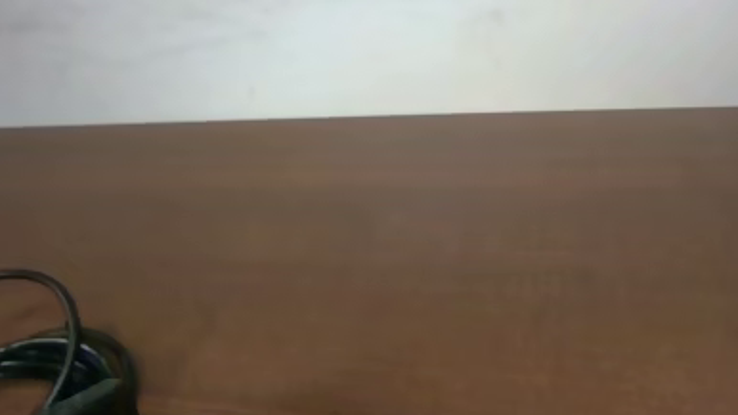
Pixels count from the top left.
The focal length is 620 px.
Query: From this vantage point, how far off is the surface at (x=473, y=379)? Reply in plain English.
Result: About 32.3 cm.
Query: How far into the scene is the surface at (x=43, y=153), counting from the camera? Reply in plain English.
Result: Roughly 70.8 cm.
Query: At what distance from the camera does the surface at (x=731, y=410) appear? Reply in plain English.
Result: 27.4 cm or so.
